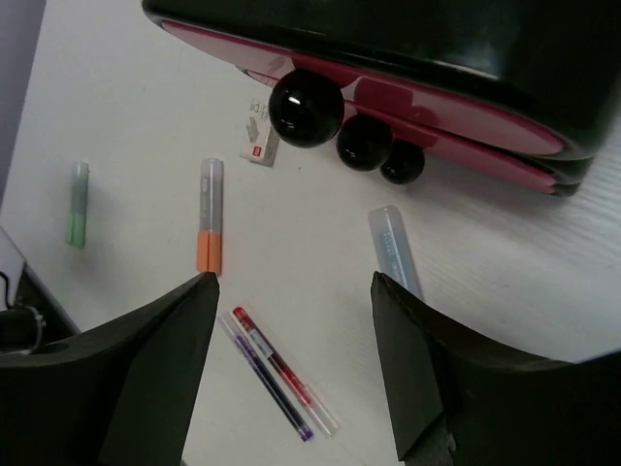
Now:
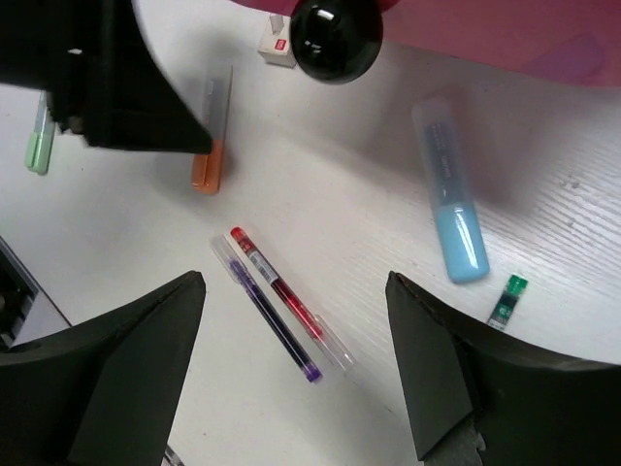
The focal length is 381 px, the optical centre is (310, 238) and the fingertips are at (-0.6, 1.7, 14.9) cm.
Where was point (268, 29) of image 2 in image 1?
[246, 138]
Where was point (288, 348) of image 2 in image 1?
[285, 412]
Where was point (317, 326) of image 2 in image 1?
[307, 395]
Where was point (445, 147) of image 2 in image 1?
[394, 253]
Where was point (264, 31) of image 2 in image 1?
[242, 141]
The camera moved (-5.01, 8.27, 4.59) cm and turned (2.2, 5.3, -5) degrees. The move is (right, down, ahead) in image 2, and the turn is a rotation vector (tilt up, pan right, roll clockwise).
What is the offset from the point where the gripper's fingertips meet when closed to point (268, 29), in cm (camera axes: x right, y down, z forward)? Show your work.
Same point in image 1: (246, 138)
Lens distortion: small
With the camera's turn undone = (246, 138) rotated by (-2.2, -5.3, 5) degrees = (218, 145)
Parallax in y = 145 - 29 = 116 px
Pixels from centre = 145 - 238 = -93 px
Depth = (focal length · move down - pixels from centre · move ahead) / parallax = (381 · 8.27 - (-93) · 4.59) / 116 = (3150.87 - (-426.87)) / 116 = 3577.74 / 116 = 30.8 cm
Right of the camera ≈ -3.5 cm
Down from the camera ≈ -17.0 cm
Offset = (right, down, depth) - fingertips = (-3.5, -17.0, 30.8) - (-0.6, 1.7, 14.9) = (-2.9, -18.7, 15.9) cm
If I closed now, would that point be between the fingertips? no
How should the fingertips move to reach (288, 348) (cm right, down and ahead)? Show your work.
Same point in image 1: (285, 412)
Lens distortion: small
With the camera's turn undone = (285, 412) rotated by (-2.2, -5.3, 5) degrees = (232, 428)
Parallax in y = 428 - 348 = 80 px
Pixels from centre = 428 - 238 = 190 px
Depth = (focal length · move down - pixels from centre · move ahead) / parallax = (381 · 8.27 - 190 · 4.59) / 80 = (3150.87 - 872.1) / 80 = 2278.77 / 80 = 28.5 cm
Right of the camera = (x - centre x) · depth / focal length = (288 - 310) · 28.5 / 381 = -1.6 cm
Down from the camera = (y - centre y) · depth / focal length = (348 - 238) · 28.5 / 381 = 8.2 cm
Offset = (right, down, depth) - fingertips = (-1.6, 8.2, 28.5) - (-0.6, 1.7, 14.9) = (-1.0, 6.5, 13.6) cm
If I closed now, would that point be between the fingertips? no
